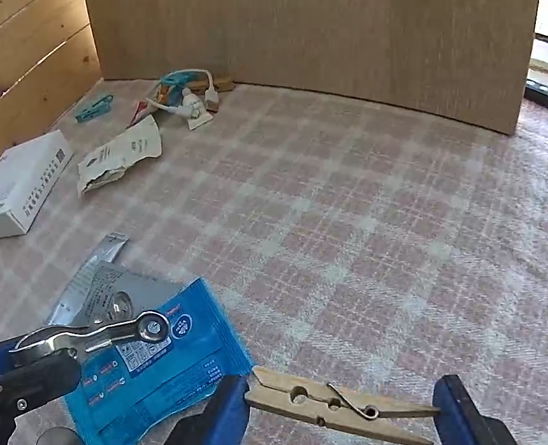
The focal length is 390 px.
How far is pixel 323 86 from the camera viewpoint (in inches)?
13.45

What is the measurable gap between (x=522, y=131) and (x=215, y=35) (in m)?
0.30

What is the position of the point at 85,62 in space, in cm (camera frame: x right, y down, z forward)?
(-29.3, -25.0, 51.6)

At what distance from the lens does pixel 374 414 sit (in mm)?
100

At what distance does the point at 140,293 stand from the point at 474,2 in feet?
0.98

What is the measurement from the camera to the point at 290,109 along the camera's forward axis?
34.1 cm

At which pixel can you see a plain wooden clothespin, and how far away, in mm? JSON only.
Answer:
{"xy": [333, 407], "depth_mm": 104}

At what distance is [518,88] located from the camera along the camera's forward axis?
234 mm

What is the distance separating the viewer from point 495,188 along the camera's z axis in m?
0.23

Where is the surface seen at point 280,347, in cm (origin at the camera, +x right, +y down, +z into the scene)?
(0.2, 6.6, 20.2)

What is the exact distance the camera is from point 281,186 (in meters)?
0.28

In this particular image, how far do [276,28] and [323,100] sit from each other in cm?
8.2

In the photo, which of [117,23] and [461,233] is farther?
[117,23]

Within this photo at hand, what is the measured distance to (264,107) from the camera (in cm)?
35.4

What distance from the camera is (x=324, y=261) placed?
230mm

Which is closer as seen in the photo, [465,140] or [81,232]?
[465,140]

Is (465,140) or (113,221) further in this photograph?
(113,221)

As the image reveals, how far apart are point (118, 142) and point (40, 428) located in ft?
0.88
